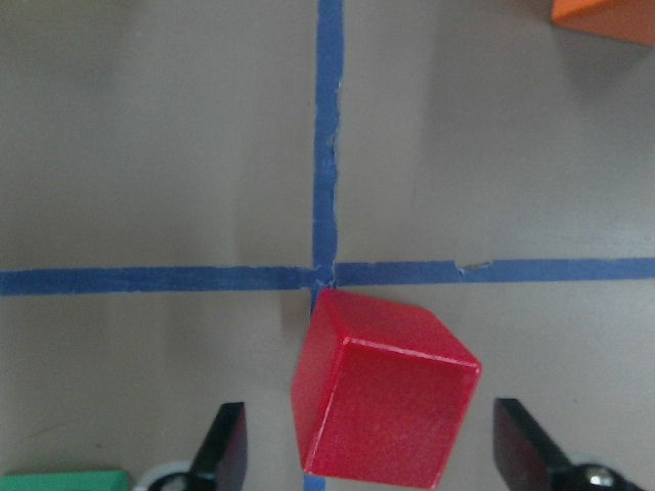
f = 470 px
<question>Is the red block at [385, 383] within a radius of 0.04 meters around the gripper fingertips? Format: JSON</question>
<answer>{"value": true}</answer>
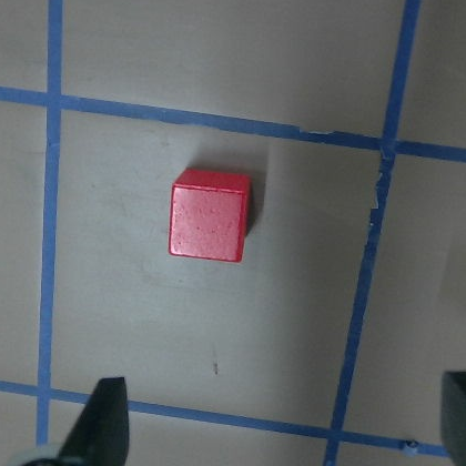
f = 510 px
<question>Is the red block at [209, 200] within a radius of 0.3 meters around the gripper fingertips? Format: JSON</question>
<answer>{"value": true}</answer>
